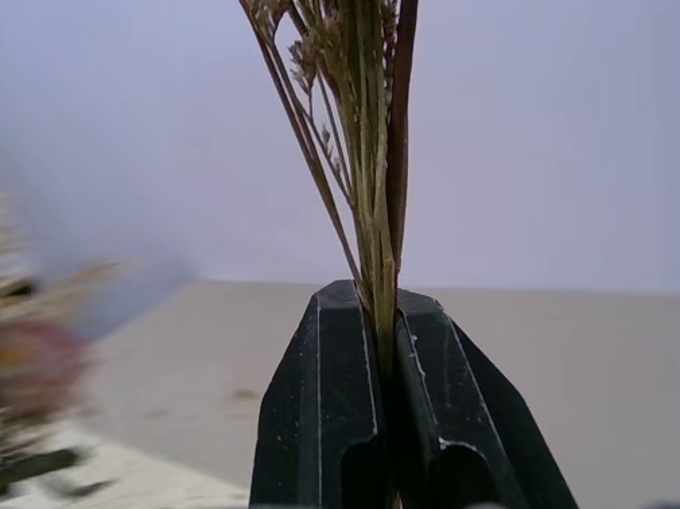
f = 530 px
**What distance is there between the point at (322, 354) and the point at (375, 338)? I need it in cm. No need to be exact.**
Approx. 1 centimeter.

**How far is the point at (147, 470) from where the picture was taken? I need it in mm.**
Approx. 514 millimeters.

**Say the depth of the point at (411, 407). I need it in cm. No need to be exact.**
Approx. 7 centimeters.

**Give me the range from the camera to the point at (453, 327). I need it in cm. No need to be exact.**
Approx. 8 centimeters.

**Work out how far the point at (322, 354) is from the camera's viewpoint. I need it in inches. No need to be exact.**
Approx. 3 inches.

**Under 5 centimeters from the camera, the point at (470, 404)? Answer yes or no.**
No.

